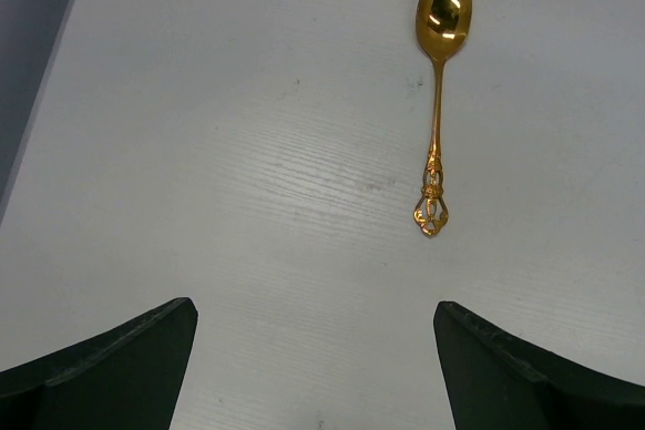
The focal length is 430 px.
What's the lateral misalignment of the gold spoon at [443, 11] relative to the jaws, in inches? Number only. Count right as positive.
Answer:
+3.5
How far should I advance the hand so its fingertips are level with the gold spoon at [443, 11], in inches? Number only.
Answer:
10.3
